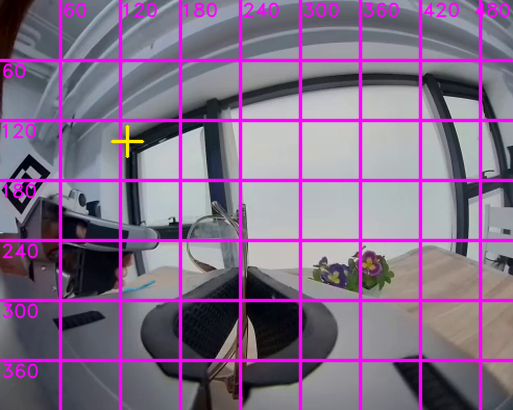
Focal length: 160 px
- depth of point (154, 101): 79 cm
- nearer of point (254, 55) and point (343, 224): point (254, 55)
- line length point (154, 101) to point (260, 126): 74 cm
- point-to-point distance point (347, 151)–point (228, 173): 77 cm
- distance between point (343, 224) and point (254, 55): 108 cm
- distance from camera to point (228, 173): 101 cm
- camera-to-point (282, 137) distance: 96 cm
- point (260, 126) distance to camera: 98 cm
